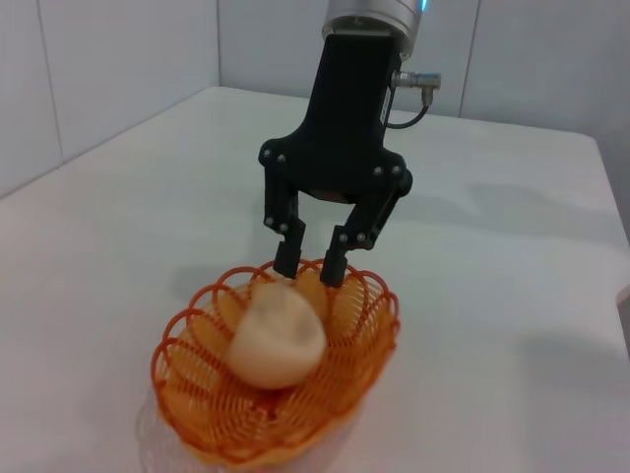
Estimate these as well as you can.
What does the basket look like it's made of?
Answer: It seems to be made of woven plastic.
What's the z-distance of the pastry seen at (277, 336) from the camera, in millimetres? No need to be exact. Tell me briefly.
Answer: Looks like 352 mm.
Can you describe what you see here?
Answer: A black two-fingered robot gripper is over an orange woven basket holding a pale, rounded item on a white surface.
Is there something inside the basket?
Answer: Yes, a pale rounded item.
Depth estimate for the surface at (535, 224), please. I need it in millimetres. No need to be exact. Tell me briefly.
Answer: Depth: 601 mm.
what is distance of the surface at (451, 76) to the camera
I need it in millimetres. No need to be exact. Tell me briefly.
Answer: Maybe 876 mm.
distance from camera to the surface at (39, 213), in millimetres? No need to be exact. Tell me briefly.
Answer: The camera is 572 mm from the surface at (39, 213).
